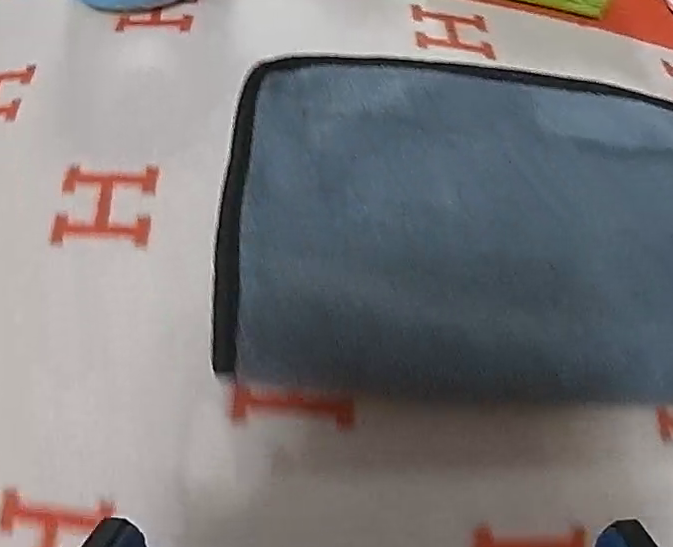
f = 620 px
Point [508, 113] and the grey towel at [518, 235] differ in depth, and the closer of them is the grey towel at [518, 235].
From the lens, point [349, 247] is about 24.0 cm away.
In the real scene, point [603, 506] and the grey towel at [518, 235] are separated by 11.8 cm, point to point.
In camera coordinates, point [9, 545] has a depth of 18.6 cm.
